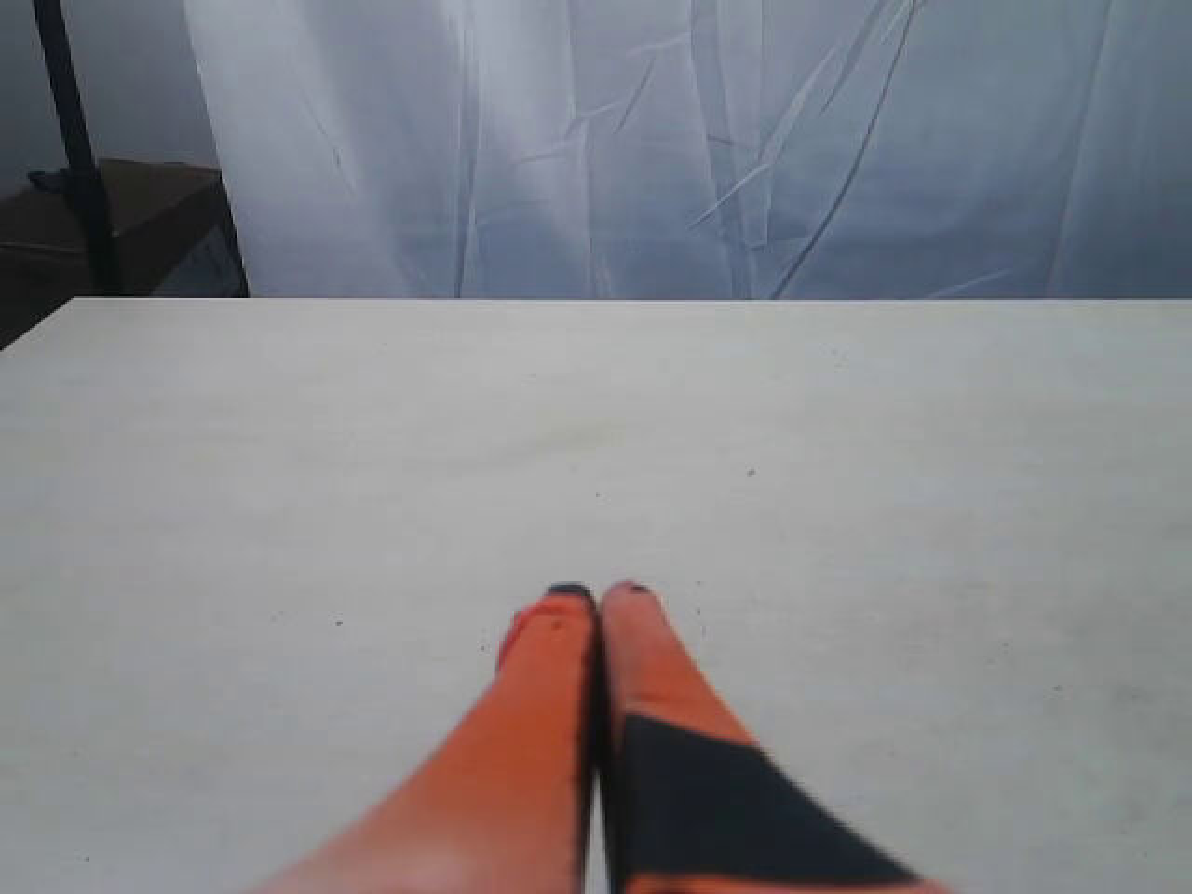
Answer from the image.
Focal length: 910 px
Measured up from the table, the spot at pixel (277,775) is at 0 mm.
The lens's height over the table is 275 mm.
